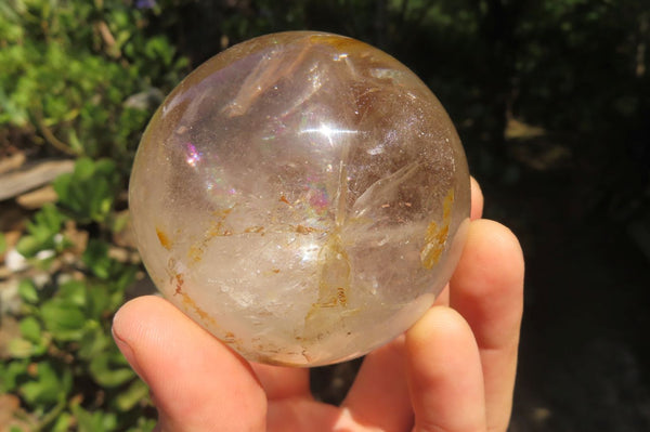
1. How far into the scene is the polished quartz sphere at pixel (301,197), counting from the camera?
171 millimeters
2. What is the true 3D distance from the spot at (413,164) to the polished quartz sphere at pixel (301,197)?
25 millimeters
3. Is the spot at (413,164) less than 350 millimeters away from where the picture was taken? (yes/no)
yes
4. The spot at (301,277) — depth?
171 millimeters
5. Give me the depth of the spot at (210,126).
176 millimeters
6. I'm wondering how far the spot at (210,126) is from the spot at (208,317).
39 millimeters
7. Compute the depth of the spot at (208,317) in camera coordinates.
176 millimeters
